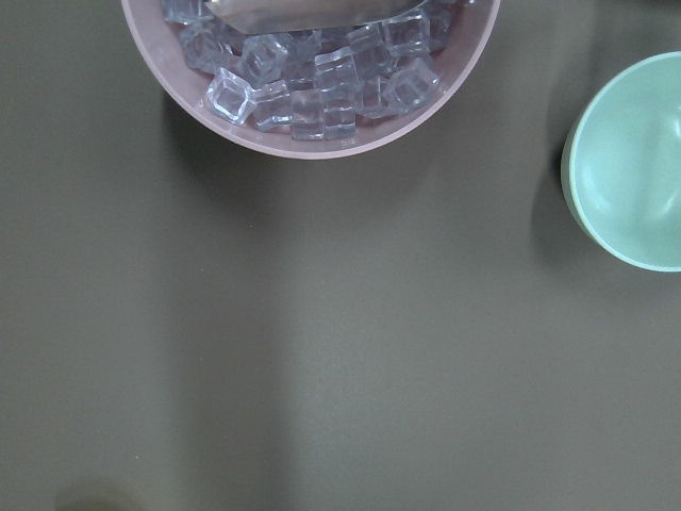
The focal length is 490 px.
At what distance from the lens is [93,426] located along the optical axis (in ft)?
1.24

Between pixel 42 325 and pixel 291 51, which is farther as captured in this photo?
pixel 42 325

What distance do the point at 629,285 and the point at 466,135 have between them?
0.17 meters

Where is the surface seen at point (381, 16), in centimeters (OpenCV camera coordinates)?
(2.2, -13.0, 27.0)

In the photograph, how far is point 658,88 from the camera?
1.066ft

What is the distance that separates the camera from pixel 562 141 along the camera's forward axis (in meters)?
0.36

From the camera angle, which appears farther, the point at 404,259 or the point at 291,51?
the point at 404,259

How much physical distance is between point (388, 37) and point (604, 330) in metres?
0.27

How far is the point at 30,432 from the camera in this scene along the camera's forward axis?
0.38 m

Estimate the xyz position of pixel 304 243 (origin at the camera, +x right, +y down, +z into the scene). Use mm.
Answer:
(-27, -8, 365)

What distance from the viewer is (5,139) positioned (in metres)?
0.35

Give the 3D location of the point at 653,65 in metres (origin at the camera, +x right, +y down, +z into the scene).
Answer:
(0.193, -0.117, 0.303)

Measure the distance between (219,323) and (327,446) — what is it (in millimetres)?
127

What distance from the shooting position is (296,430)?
0.38m

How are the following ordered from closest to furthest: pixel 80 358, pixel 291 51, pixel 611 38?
pixel 291 51
pixel 611 38
pixel 80 358

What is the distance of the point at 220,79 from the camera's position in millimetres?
292

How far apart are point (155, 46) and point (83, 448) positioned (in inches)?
11.95

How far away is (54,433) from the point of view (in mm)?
379

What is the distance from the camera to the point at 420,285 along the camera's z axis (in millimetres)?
369

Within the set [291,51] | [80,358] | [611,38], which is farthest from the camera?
[80,358]

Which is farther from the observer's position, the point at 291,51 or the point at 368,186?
the point at 368,186

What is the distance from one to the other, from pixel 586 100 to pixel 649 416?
0.25 metres

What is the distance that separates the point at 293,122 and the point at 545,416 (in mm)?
290
